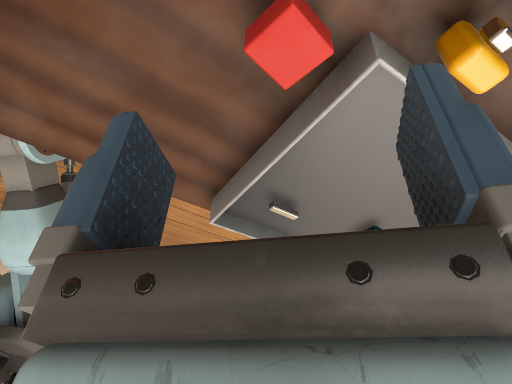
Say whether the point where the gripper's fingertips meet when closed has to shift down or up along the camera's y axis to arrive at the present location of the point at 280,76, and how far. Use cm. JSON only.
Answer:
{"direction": "up", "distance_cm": 5.0}

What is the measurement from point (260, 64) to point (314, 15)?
43 millimetres

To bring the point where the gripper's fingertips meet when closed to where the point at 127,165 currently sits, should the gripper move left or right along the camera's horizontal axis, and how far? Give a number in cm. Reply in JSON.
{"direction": "left", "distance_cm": 5.0}

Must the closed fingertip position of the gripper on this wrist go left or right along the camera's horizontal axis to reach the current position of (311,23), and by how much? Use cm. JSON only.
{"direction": "right", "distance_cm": 2.5}

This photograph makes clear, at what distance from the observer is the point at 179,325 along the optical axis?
0.06 meters

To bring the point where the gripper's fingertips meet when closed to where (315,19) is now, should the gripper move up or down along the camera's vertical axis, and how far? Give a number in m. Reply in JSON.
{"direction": "up", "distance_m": 0.079}

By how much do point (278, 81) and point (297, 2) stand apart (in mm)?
47

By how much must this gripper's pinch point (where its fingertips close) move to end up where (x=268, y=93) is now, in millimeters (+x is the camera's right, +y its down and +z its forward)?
(4, -56, 142)

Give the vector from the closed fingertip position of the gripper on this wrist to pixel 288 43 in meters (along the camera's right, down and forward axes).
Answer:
(0.013, -0.064, 0.068)

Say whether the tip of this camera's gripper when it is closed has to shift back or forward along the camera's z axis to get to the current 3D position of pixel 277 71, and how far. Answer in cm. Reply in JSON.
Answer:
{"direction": "forward", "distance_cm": 8.3}

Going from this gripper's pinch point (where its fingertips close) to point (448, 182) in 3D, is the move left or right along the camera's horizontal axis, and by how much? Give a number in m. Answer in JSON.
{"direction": "right", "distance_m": 0.041}

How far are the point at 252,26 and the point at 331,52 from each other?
0.05 metres

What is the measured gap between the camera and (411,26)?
0.736 ft

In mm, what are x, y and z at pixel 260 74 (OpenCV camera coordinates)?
(3, -91, 258)

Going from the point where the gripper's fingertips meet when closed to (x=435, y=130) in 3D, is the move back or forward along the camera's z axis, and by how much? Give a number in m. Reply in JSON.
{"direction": "back", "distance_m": 0.041}

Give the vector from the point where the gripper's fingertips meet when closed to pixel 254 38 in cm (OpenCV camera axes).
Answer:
(-0.7, -6.7, 6.8)

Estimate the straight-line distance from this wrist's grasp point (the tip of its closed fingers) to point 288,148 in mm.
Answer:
144

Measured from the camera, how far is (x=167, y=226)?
77.41 inches

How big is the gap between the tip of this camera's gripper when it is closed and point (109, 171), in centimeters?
6.0

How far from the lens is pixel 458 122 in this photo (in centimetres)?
8.6
